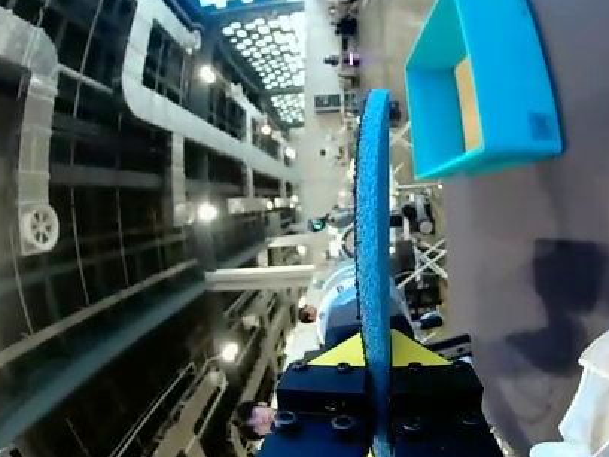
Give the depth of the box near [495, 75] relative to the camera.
Around 0.33 m

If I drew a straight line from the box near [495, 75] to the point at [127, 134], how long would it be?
Around 5.71 m

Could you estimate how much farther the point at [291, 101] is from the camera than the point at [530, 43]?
Around 7.00 m

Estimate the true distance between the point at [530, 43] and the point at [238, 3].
Around 7.81 m

